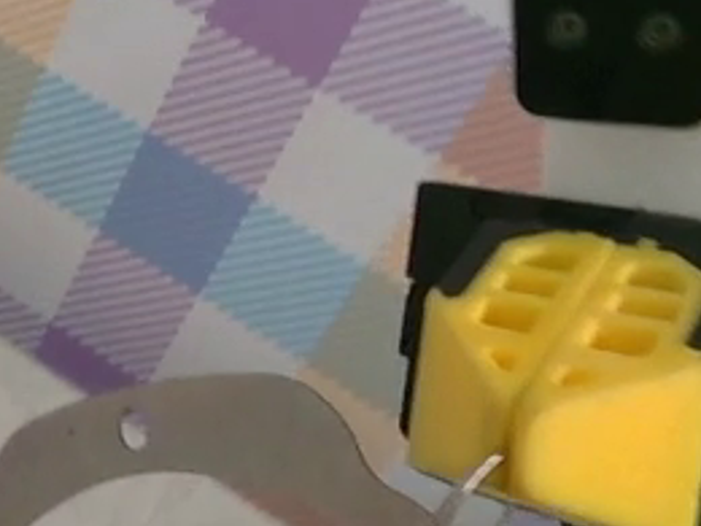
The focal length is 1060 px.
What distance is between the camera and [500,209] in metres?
0.250

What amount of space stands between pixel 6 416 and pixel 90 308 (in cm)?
13.9

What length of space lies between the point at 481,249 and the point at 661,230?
0.118 ft

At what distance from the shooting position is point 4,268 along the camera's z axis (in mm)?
779

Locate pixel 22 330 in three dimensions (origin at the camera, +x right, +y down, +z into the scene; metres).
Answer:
(-0.252, 0.053, 0.794)

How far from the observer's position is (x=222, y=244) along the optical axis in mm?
740

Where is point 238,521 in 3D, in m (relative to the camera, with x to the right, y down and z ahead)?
(-0.074, 0.170, 0.700)

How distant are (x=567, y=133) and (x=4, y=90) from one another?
575mm

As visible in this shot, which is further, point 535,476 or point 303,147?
point 303,147

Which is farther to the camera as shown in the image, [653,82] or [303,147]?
[303,147]

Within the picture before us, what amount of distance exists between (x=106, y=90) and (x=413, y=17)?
21.4 centimetres

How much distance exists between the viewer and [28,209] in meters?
0.758

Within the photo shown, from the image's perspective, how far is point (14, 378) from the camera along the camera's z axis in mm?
688

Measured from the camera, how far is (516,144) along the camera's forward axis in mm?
681

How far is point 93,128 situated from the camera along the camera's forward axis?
2.385ft

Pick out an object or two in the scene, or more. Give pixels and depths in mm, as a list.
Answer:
- flat grey metal tag (244, 441): 188 mm

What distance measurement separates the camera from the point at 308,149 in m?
0.704

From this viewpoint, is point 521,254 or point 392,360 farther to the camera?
point 392,360
